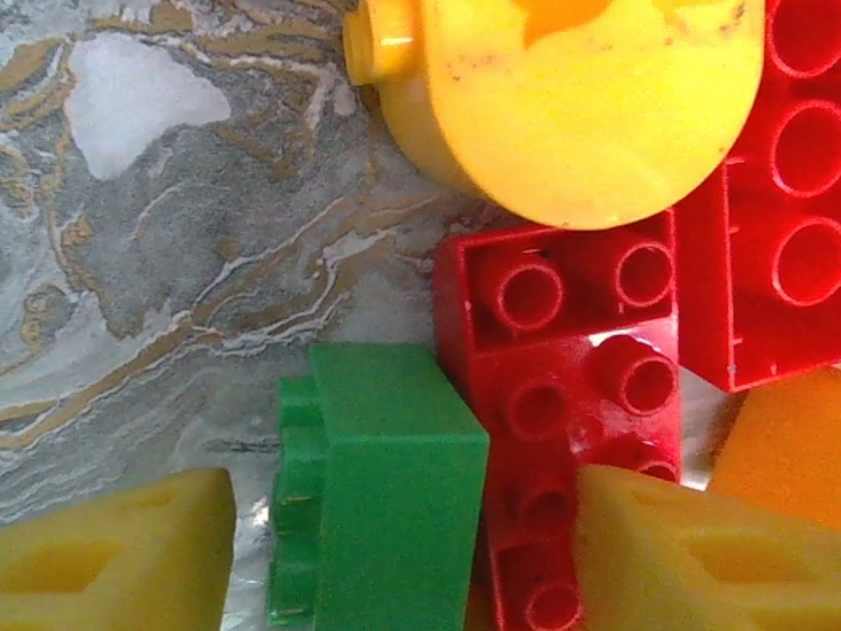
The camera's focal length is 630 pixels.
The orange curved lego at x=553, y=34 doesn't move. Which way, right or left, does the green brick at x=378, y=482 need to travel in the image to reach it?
right

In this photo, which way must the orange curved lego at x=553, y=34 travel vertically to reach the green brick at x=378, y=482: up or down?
down

